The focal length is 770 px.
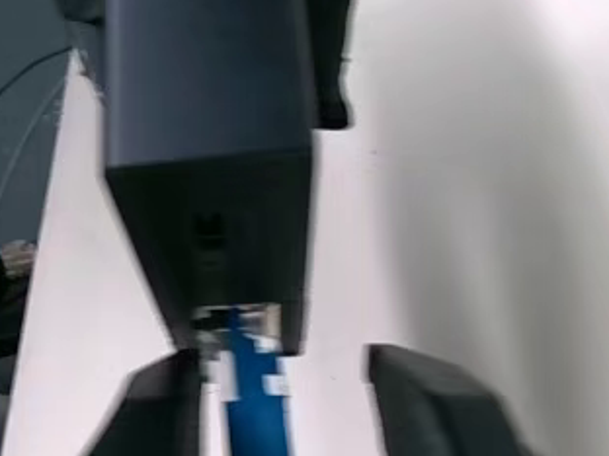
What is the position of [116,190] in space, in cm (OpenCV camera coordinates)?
(-1.7, -0.3, 6.9)

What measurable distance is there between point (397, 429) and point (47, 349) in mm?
216

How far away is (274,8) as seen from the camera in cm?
7.4

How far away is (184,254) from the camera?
0.08 meters

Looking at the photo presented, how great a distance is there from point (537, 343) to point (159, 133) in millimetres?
193

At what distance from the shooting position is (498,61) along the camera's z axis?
0.30 metres

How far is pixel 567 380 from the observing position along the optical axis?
0.23 m

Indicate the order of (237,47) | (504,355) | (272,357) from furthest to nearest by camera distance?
(504,355), (272,357), (237,47)

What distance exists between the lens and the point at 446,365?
0.302ft

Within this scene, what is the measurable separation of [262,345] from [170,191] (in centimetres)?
3.7

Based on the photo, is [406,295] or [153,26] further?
[406,295]

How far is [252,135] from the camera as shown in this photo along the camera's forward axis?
6.8 cm

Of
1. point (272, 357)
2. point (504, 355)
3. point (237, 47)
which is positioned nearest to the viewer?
point (237, 47)

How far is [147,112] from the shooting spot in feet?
0.23

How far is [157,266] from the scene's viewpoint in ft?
0.27

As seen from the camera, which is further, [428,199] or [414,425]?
[428,199]

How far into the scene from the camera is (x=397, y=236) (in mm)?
266

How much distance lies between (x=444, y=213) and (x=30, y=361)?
155 millimetres

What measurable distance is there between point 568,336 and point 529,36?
123 millimetres

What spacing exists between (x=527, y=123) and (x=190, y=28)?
228 mm

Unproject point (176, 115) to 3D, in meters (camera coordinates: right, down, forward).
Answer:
(-0.011, -0.010, 0.068)

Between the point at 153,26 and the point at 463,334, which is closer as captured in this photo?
the point at 153,26

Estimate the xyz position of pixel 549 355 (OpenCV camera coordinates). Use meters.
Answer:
(0.071, 0.038, 0.233)
